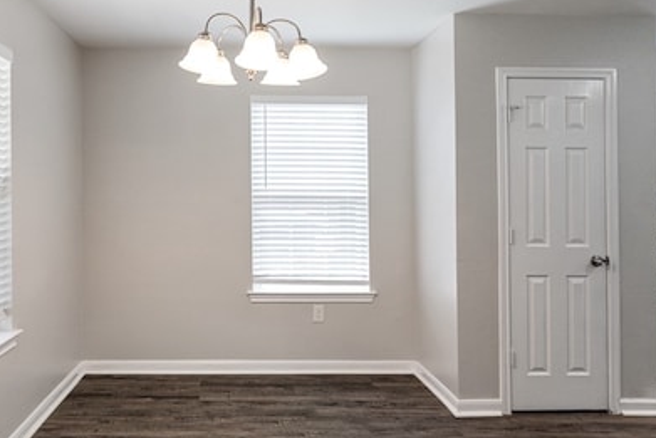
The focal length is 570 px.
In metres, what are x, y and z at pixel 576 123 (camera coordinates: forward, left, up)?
(3.87, -1.58, 0.63)

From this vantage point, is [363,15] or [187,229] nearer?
[363,15]

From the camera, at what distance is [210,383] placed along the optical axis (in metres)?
4.33

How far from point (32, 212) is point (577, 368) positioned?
11.7ft

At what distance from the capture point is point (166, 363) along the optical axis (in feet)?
14.9

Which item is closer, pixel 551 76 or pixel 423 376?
pixel 551 76

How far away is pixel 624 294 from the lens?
13.1ft

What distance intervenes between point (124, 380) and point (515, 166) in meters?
3.22

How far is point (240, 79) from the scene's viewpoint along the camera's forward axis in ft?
14.9

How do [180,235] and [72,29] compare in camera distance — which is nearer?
[72,29]

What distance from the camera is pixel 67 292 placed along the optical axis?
13.2ft

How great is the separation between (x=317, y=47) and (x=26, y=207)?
2.54 metres

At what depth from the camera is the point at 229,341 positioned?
4605 mm

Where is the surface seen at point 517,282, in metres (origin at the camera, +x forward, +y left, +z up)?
(3.88, -1.20, -0.40)

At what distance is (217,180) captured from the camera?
4521 millimetres

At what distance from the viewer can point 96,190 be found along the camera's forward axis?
173 inches

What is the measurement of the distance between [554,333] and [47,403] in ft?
10.8

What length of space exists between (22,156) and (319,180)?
2301mm

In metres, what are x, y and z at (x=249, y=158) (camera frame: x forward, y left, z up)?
(4.55, 0.64, 0.49)

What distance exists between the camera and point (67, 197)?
4.00 metres

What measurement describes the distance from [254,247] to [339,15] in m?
1.93
